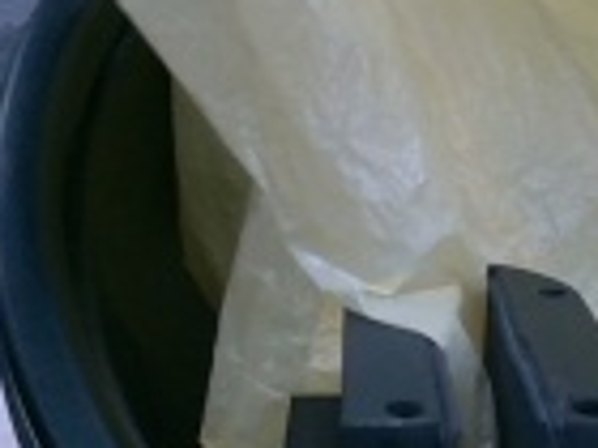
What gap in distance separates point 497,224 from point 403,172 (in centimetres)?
1.5

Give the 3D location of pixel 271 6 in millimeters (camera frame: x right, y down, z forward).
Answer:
(-4, -32, 138)

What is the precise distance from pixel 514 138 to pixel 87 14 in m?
0.08

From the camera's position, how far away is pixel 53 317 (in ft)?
0.34

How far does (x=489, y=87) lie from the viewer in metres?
0.14

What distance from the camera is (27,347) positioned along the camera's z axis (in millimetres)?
100

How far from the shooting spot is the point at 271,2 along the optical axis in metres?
0.14

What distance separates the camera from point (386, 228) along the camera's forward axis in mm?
118

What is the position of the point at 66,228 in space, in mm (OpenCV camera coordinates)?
(-30, 1, 126)

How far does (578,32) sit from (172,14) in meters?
0.07

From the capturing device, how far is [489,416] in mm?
96

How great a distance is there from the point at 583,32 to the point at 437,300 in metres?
0.07

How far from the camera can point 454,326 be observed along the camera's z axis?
0.10 meters

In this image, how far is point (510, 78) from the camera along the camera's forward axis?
0.14 meters

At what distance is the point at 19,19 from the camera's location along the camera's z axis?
163.7 cm

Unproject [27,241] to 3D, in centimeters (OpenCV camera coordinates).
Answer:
(-3.3, 0.2, 11.7)
